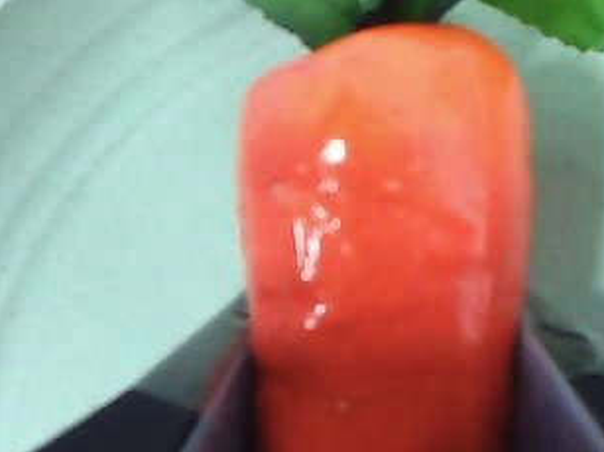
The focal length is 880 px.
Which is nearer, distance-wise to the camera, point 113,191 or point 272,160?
point 272,160

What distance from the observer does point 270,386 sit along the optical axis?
0.364ft

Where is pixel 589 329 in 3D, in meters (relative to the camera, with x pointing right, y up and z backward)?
(0.044, -0.016, -0.135)

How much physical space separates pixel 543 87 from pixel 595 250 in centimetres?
2.9

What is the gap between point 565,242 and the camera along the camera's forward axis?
0.454 feet

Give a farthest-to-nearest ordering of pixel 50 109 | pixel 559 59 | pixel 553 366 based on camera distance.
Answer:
pixel 50 109 → pixel 559 59 → pixel 553 366

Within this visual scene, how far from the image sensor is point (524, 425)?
0.113 meters

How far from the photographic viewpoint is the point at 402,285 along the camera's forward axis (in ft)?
0.339

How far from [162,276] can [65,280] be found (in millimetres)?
19

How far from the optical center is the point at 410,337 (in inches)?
4.09

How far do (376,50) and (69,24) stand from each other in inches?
2.87

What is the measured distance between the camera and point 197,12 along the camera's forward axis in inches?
6.39

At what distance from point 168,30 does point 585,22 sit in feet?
0.249

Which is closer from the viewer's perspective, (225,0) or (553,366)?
(553,366)

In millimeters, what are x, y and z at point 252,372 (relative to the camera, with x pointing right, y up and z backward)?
(-6, -18, -115)

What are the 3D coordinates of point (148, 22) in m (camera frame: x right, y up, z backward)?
(-0.028, 0.037, -0.162)

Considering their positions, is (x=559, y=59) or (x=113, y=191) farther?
(x=113, y=191)

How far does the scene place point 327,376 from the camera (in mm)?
106

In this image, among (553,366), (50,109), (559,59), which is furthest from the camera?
(50,109)

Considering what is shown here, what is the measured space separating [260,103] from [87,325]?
69 millimetres

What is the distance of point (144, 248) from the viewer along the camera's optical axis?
0.542 ft

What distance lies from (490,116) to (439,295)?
0.023 m

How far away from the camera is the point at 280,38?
0.163m
